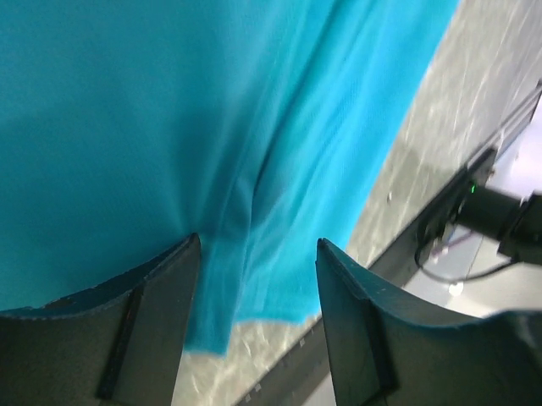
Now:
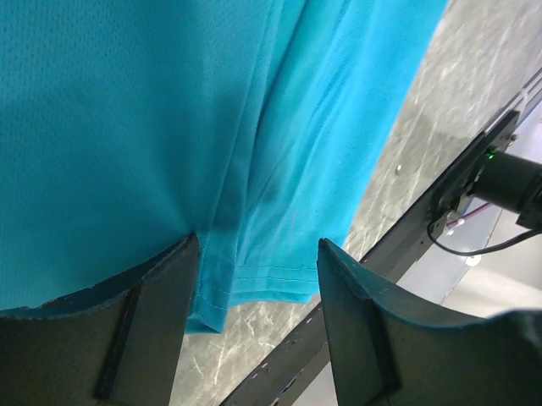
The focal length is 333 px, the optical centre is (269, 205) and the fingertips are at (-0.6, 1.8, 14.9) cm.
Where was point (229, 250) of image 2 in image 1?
[235, 265]
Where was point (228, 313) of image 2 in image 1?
[229, 332]
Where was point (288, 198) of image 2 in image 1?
[289, 221]
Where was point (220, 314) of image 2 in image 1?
[221, 329]
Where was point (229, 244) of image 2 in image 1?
[234, 258]
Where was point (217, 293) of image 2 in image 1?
[220, 307]
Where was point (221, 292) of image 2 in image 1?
[224, 306]
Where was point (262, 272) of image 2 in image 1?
[262, 292]
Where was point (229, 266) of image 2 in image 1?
[233, 281]
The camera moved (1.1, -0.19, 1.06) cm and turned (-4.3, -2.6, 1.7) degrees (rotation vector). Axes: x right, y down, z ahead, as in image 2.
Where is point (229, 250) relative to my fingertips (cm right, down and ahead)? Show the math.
Match in image 1: (235, 265)
Lens distortion: small
Without the rotation = (235, 265) rotated by (4.3, 2.6, -1.7) degrees = (252, 240)
Shift in x = 252 − 229 = 23 px
Pixels from centre = 252 − 269 = -17 px
Depth = (focal length × move right − pixels from centre × move ahead) ÷ shift = (333 × 1.1 − (-17) × 1.06) ÷ 23 = (366.3 − (-18.02)) ÷ 23 = 384.32 ÷ 23 = 16.7 cm
Right of the camera = (x − centre x) × depth ÷ focal length = (229 − 269) × 16.7 ÷ 333 = -2.0 cm
Down from the camera = (y − centre y) × depth ÷ focal length = (250 − 205) × 16.7 ÷ 333 = 2.3 cm
Offset = (right, down, depth) − fingertips = (-2.0, 2.3, 16.7) − (-0.6, 1.8, 14.9) = (-1.4, 0.5, 1.8) cm
Between the fingers? maybe
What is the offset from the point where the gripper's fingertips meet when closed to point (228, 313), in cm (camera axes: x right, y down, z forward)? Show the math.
Match in image 1: (229, 332)
Lens distortion: small
Without the rotation = (229, 332) rotated by (4.3, 2.6, -1.7) degrees = (248, 305)
Shift in x = 248 − 228 = 20 px
Pixels from centre = 248 − 269 = -21 px
Depth = (focal length × move right − pixels from centre × move ahead) ÷ shift = (333 × 1.1 − (-21) × 1.06) ÷ 20 = (366.3 − (-22.26)) ÷ 20 = 388.56 ÷ 20 = 19.4 cm
Right of the camera = (x − centre x) × depth ÷ focal length = (228 − 269) × 19.4 ÷ 333 = -2.4 cm
Down from the camera = (y − centre y) × depth ÷ focal length = (313 − 205) × 19.4 ÷ 333 = 6.3 cm
Offset = (right, down, depth) − fingertips = (-2.4, 6.3, 19.4) − (-0.6, 1.8, 14.9) = (-1.8, 4.5, 4.5) cm
Between the fingers? no
